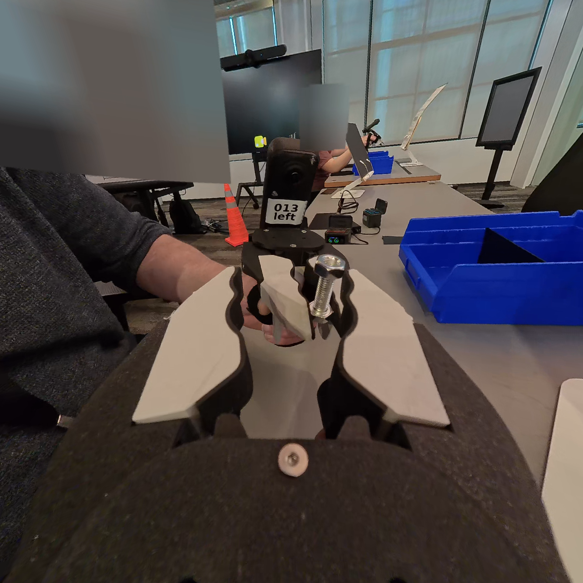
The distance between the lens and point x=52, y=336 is 22.5 centimetres.
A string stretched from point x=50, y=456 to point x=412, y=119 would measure 543.8 centimetres.
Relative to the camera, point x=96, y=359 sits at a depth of 26.5 centimetres.
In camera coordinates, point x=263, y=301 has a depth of 18.0 centimetres.
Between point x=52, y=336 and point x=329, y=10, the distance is 545.6 centimetres.
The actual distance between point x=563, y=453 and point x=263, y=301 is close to 28.2 centimetres.
